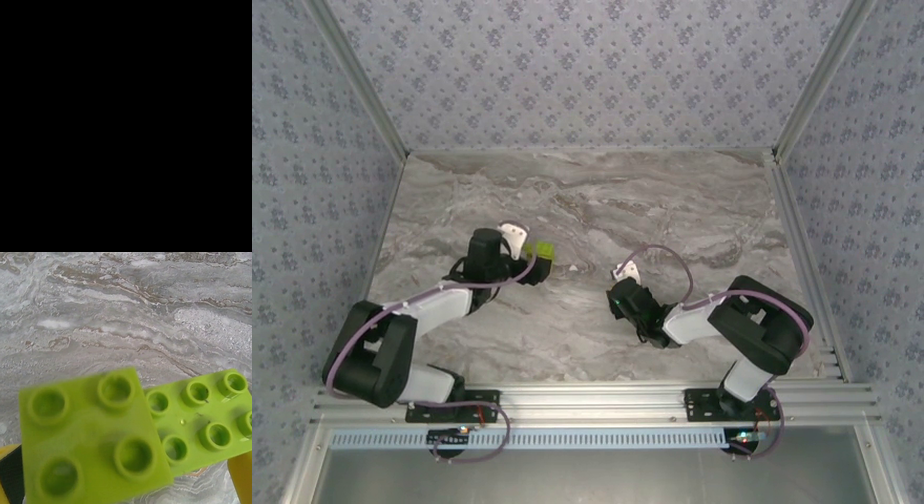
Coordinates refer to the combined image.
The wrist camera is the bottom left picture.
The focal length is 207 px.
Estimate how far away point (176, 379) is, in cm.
20.3
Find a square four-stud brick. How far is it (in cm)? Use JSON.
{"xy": [93, 435], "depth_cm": 4.8}
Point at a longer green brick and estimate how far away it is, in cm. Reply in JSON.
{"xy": [212, 417], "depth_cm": 7.3}
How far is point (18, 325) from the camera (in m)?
0.211
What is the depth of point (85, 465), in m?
0.046
